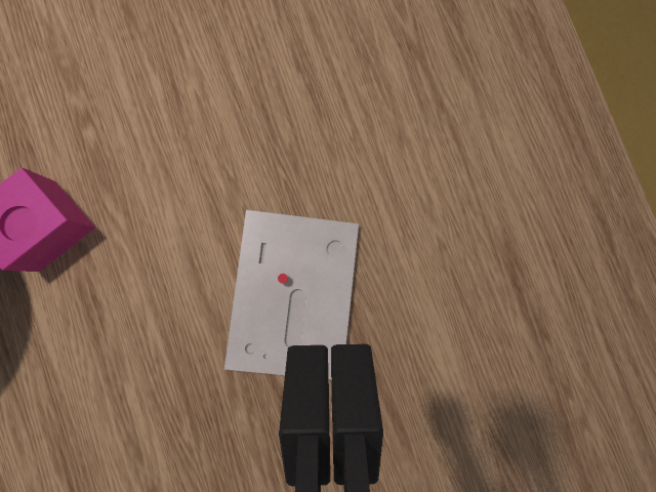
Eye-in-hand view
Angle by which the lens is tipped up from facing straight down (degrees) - 7 degrees
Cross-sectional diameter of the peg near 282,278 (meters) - 0.01 meters
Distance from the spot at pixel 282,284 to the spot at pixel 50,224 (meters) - 0.19 meters
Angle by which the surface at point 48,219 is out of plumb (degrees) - 90 degrees
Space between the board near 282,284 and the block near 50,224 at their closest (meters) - 0.13 meters
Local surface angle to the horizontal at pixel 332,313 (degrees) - 0 degrees
